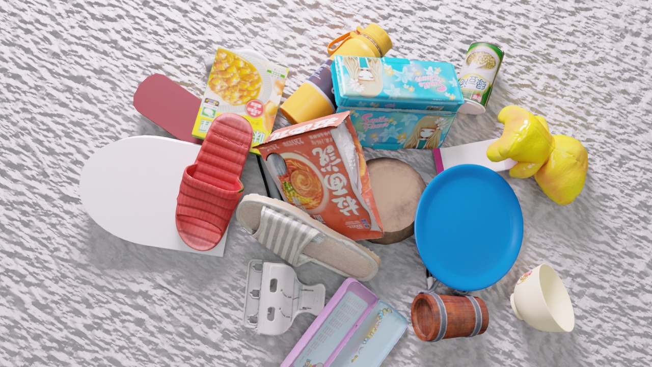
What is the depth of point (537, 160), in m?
0.794
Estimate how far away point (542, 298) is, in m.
0.790
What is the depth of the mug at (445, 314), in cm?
82.3
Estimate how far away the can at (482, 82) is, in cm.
86.8
